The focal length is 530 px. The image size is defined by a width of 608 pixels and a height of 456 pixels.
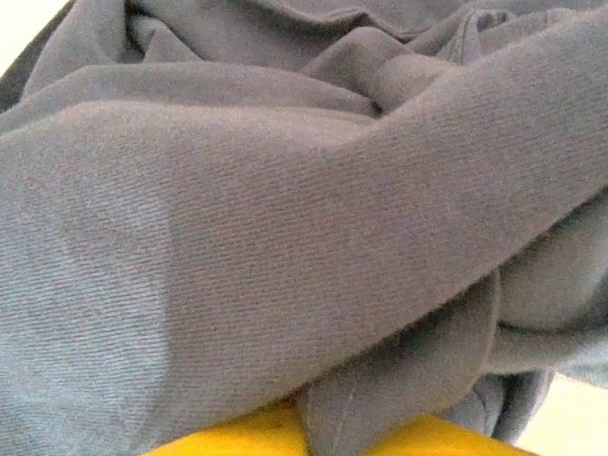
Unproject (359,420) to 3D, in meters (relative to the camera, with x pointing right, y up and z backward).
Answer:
(0.008, -0.026, -0.072)

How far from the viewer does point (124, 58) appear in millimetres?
197

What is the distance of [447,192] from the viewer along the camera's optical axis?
0.068 m

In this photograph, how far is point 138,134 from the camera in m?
0.090

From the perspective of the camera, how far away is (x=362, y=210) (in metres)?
0.071

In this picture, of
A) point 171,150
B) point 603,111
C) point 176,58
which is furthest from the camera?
point 176,58

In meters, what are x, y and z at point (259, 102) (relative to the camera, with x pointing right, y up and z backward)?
(-0.016, 0.045, -0.190)

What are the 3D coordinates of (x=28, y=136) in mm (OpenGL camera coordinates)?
(-51, 17, -99)

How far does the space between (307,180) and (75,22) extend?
0.524ft

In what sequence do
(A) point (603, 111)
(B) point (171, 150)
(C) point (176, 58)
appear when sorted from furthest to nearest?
(C) point (176, 58) → (B) point (171, 150) → (A) point (603, 111)

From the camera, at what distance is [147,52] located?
19.4 cm

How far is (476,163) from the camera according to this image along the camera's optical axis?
0.067m

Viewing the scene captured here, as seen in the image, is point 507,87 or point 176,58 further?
point 176,58

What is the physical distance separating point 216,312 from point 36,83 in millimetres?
151

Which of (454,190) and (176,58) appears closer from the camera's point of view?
(454,190)

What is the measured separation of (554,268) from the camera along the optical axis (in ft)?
0.253

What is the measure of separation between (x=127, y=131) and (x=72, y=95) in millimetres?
76

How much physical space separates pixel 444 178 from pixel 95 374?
0.064m

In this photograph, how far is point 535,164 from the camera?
6.6 centimetres

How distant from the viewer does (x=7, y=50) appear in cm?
23.6

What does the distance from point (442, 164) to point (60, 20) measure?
203 millimetres
